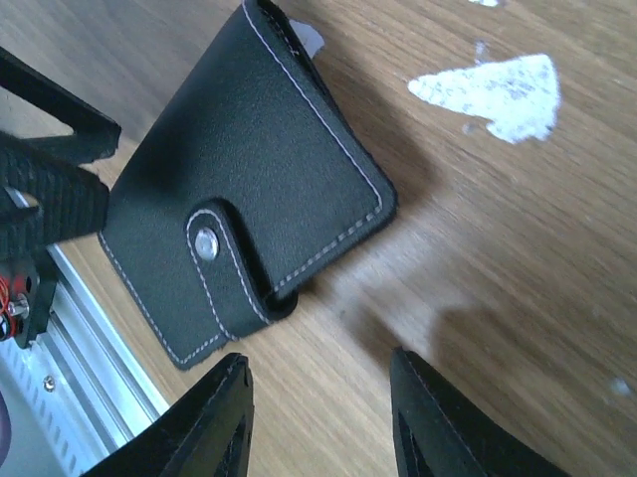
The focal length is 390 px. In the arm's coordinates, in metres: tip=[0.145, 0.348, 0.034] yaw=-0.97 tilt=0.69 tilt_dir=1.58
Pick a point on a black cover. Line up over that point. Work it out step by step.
Black cover: at (251, 158)
Spot straight below the gripper: (365, 345)
Offset right in the image ≈ -0.024 m
Offset up in the image ≈ 0.054 m
Image right, in the arm's axes = (cos(yaw), sin(yaw)) = (cos(-0.97), sin(-0.97)) = (0.565, -0.825)
Image up, in the arm's axes = (-sin(yaw), cos(yaw)) = (0.825, 0.565)
Move = offset right · image right + offset up · image up = -0.024 · (0.565, -0.825) + 0.054 · (0.825, 0.565) = (0.031, 0.050) m
New position = tip + move = (0.145, 0.348) + (0.031, 0.050) = (0.176, 0.398) m
Distance to move = √(0.031² + 0.050²) = 0.059 m
Lined up before the move (within 0.02 m)? 0.059 ≥ 0.02, so no
